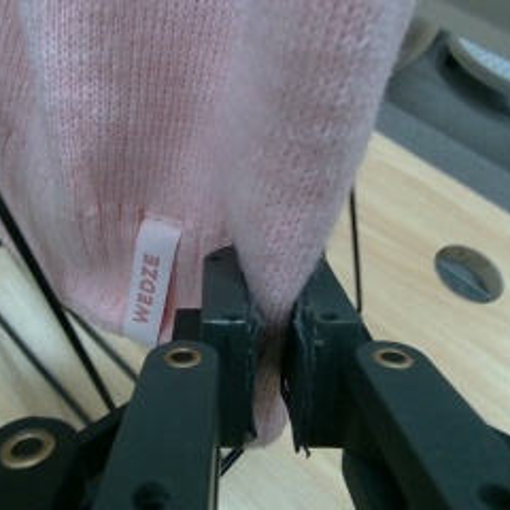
Tell me how wide the small sewn label is. (Unit: mm) Return JSON.
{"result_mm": 12}
